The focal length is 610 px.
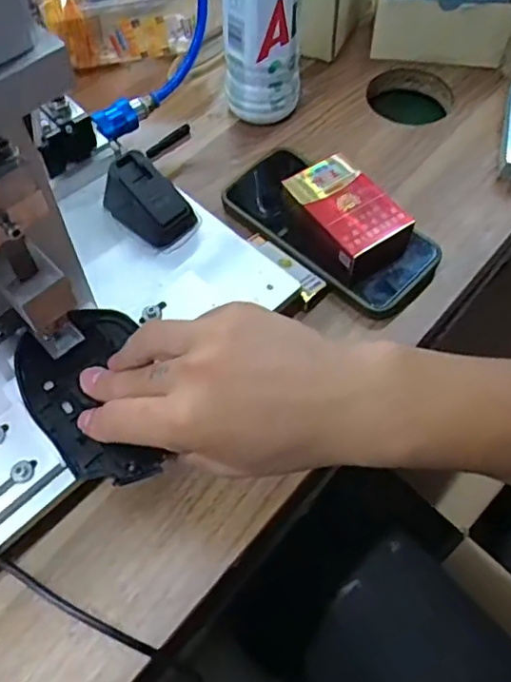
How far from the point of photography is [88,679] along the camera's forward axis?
12.86 inches

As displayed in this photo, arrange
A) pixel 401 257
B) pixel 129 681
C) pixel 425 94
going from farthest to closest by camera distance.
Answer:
1. pixel 425 94
2. pixel 401 257
3. pixel 129 681

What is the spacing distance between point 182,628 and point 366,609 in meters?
0.280

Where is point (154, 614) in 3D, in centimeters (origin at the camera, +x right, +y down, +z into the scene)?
(-5.6, 15.0, 34.3)

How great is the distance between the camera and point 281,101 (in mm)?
516

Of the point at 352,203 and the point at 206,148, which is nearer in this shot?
the point at 352,203

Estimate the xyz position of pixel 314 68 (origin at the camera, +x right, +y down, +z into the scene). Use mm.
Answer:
(58, -270, 592)

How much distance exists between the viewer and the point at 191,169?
1.709 feet

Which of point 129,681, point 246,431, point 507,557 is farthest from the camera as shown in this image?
point 507,557

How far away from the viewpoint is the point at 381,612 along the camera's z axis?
0.564 meters

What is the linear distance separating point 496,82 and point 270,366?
0.434 m

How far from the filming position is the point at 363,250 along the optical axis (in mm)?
420

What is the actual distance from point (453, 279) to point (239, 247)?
0.520 feet

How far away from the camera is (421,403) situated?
11.21 inches

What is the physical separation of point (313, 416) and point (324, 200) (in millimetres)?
218

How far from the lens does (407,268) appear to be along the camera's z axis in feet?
1.427

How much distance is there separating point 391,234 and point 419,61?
24.6 centimetres

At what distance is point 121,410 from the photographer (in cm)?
27.9

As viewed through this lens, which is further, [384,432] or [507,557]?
[507,557]

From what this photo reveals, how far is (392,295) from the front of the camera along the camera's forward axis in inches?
16.94

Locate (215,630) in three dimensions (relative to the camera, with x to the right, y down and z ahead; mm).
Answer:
(-60, 427, 931)

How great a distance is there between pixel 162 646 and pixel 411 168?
0.406m
